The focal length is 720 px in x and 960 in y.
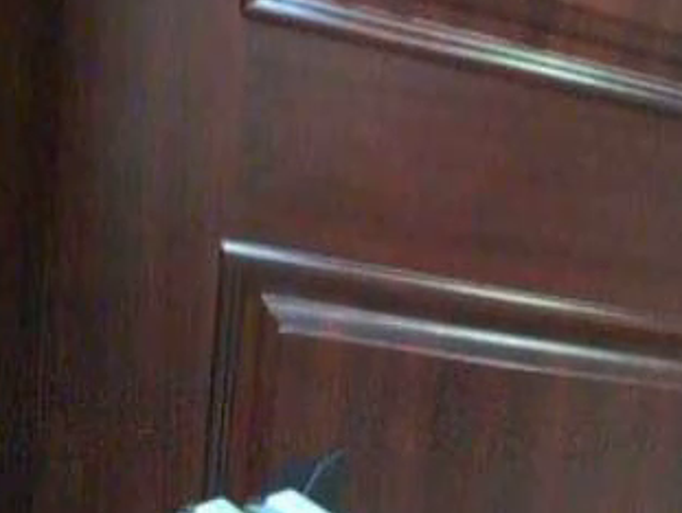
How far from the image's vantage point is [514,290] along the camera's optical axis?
54.0cm

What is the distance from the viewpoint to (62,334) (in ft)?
1.785

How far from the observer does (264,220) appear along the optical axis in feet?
1.771

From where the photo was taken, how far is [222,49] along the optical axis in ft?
1.703

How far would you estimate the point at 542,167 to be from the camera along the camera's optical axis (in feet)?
1.716

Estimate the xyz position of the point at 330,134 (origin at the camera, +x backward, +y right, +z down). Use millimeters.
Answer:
(-527, -6, -66)

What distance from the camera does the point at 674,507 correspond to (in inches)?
22.22

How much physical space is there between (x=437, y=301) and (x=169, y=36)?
0.236 meters

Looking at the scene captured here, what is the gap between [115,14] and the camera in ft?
1.685

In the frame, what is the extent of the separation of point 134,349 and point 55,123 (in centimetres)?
13.1

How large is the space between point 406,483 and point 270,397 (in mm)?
118

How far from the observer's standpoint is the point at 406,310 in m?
0.547

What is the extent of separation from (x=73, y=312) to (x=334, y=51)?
0.749 ft

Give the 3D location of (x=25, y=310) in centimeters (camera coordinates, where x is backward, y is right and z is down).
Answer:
(-50.5, -19.8, 2.5)

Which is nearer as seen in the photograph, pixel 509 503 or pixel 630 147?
pixel 630 147

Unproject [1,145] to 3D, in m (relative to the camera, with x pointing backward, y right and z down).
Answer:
(-0.458, -0.192, -0.049)

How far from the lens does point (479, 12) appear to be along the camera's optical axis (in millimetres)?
506

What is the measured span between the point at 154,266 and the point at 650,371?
0.385 meters

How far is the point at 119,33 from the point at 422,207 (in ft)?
0.736
